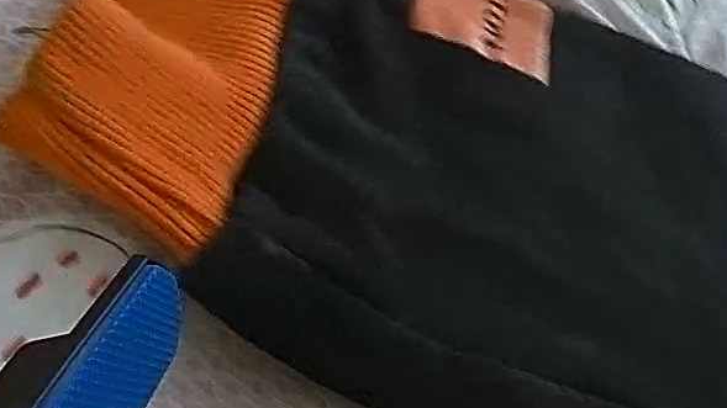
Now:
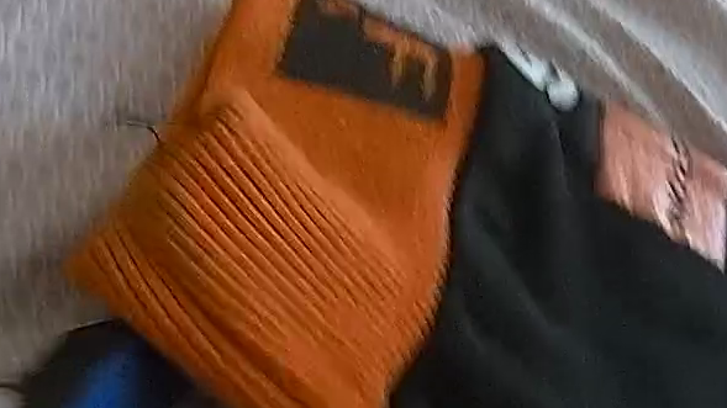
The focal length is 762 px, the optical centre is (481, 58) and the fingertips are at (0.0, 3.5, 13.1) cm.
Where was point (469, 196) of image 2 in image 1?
[292, 40]
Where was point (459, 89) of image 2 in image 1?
out of view
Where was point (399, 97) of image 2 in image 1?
out of view
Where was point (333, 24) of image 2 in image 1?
out of view
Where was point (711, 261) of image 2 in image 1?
[533, 75]
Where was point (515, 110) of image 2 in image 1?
out of view
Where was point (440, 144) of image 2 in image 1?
[264, 6]
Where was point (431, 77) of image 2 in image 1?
out of view
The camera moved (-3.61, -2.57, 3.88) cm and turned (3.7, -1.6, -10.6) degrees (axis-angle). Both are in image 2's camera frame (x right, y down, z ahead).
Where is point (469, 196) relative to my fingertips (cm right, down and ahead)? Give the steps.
Same point in image 1: (292, 40)
Lens distortion: small
With the camera's turn undone = (292, 40) rotated by (-3.7, 1.6, 10.6) degrees = (316, 57)
Shift in x = 316 − 469 = -153 px
Pixels from centre = 316 − 481 = -165 px
Depth = (focal length × move right − pixels from centre × move ahead) ÷ shift = (762 × (-3.61) − (-165) × 3.88) ÷ (-153) = (-2750.82 − (-640.2)) ÷ (-153) = -2110.62 ÷ (-153) = 13.8 cm
Right of the camera = (x − centre x) × depth ÷ focal length = (469 − 481) × 13.8 ÷ 762 = -0.2 cm
Down from the camera = (y − centre y) × depth ÷ focal length = (196 − 58) × 13.8 ÷ 762 = 2.5 cm
Offset = (right, down, depth) − fingertips = (-0.2, 2.5, 13.8) − (0.0, 3.5, 13.1) = (-0.2, -1.0, 0.7) cm
Between the fingers? maybe
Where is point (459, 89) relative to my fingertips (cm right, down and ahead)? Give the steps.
Same point in image 1: out of view, so can't triangulate
Depth by eye ≈ 14.4 cm
Right of the camera = (x − centre x) × depth ÷ focal length = (459 − 481) × 14.4 ÷ 762 = -0.4 cm
Down from the camera = (y − centre y) × depth ÷ focal length = (89 − 58) × 14.4 ÷ 762 = 0.6 cm
Offset = (right, down, depth) − fingertips = (-0.4, 0.6, 14.4) − (0.0, 3.5, 13.1) = (-0.4, -2.9, 1.3) cm
Between the fingers? no
